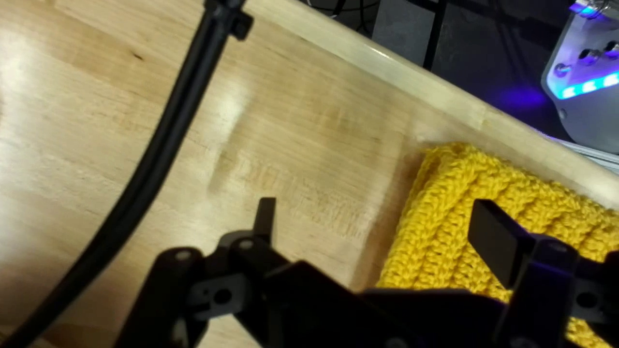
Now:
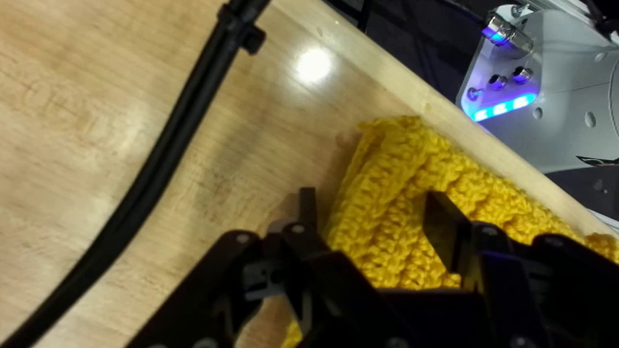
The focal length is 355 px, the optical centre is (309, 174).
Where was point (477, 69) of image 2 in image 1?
[566, 44]
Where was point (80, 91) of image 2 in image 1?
[232, 145]
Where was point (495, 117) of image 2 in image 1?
[584, 94]
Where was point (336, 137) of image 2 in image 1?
[404, 156]
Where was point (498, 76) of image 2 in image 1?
[589, 51]
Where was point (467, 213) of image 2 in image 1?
[516, 214]
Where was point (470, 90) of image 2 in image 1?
[558, 66]
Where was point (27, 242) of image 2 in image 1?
[214, 239]
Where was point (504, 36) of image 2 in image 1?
[595, 9]
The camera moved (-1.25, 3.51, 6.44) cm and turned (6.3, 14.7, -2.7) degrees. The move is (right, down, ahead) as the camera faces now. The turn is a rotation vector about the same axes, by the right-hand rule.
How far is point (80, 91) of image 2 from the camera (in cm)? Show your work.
Match in image 1: (232, 145)
Lens distortion: small
Corrected for the turn = (232, 145) rotated by (-6.3, -14.7, 2.7) degrees = (130, 177)
Parallax in y = 177 - 91 = 86 px
Pixels from centre = 177 - 174 = 3 px
Depth = (focal length · move down - pixels from centre · move ahead) / parallax = (355 · 3.51 - 3 · 6.44) / 86 = (1246.05 - 19.32) / 86 = 1226.73 / 86 = 14.3 cm
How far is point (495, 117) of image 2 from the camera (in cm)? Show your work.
Match in image 1: (584, 94)
Lens distortion: small
Corrected for the turn = (584, 94) rotated by (-6.3, -14.7, 2.7) degrees = (459, 152)
Parallax in x = 459 - 495 = -36 px
Pixels from centre = 459 - 309 = 150 px
Depth = (focal length · move right - pixels from centre · move ahead) / parallax = (355 · (-1.25) - 150 · 6.44) / (-36) = (-443.75 - 966) / (-36) = -1409.75 / (-36) = 39.2 cm
